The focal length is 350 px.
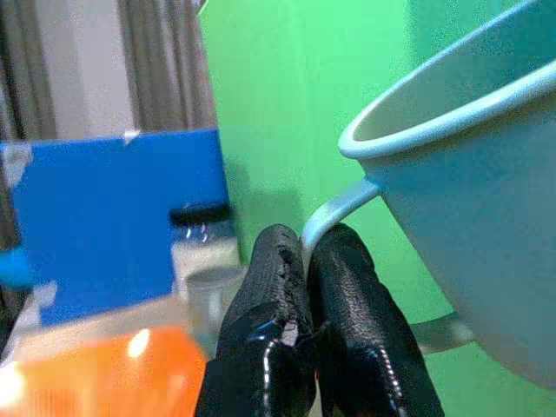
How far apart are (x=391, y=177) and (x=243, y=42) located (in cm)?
42.8

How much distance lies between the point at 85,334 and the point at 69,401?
0.730 ft

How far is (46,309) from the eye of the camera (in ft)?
1.823

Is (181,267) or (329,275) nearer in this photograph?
(329,275)

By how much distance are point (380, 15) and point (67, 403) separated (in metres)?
0.404

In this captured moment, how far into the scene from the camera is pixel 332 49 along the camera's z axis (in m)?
0.303

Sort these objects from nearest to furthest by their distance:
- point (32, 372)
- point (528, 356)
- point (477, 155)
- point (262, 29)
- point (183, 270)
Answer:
point (477, 155) → point (528, 356) → point (32, 372) → point (262, 29) → point (183, 270)

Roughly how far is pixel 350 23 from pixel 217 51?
1.023 ft

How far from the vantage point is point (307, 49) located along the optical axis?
332 millimetres

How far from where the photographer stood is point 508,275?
7.7 centimetres

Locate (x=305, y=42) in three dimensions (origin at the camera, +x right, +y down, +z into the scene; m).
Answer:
(0.027, -0.159, 0.333)

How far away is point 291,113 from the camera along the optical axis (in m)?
0.379

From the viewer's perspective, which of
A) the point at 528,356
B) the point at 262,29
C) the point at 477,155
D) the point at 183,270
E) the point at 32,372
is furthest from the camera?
the point at 183,270

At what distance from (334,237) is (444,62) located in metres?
0.088

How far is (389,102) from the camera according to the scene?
5.09 inches

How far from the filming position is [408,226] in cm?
8.6

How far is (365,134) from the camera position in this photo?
0.371ft

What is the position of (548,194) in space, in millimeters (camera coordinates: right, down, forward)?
(49, -3, 63)

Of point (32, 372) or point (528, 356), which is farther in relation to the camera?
point (32, 372)

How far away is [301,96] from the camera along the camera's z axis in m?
0.356

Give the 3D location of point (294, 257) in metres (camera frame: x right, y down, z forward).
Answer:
(0.004, 0.011, 0.077)

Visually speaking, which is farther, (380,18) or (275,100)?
(275,100)

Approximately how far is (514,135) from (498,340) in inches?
2.35
